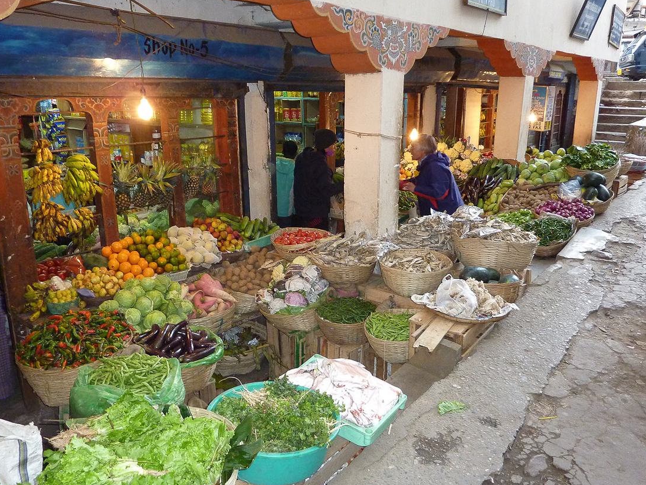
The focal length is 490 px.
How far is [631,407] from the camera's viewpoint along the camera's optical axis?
326cm

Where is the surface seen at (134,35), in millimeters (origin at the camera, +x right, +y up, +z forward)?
(-1905, 2091, 4972)

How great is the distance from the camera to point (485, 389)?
345 cm

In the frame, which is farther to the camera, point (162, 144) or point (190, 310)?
point (162, 144)

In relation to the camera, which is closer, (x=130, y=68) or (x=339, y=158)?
(x=130, y=68)

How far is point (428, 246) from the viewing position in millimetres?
5110

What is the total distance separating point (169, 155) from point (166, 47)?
1.48 m

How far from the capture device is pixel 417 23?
5226 mm

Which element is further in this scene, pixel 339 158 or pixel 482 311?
pixel 339 158

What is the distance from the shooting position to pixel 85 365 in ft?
11.2

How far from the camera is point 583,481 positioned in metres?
2.65

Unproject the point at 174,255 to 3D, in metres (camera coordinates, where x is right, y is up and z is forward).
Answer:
(-1.67, -0.15, 5.51)

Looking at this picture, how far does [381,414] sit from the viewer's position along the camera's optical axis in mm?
2761

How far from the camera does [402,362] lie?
13.3 ft

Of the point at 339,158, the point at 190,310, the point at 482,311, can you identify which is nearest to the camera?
the point at 482,311

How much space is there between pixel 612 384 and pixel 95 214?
17.7ft

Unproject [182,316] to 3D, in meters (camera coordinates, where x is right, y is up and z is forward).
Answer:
(-1.31, -0.69, 4.57)

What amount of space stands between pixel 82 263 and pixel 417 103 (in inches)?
322

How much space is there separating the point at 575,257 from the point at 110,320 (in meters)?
5.11

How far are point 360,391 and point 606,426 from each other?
1.62m

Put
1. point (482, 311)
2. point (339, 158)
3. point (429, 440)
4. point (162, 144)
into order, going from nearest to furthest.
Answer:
point (429, 440) → point (482, 311) → point (162, 144) → point (339, 158)

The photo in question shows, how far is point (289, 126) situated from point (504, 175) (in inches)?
222

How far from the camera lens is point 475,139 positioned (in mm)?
13676
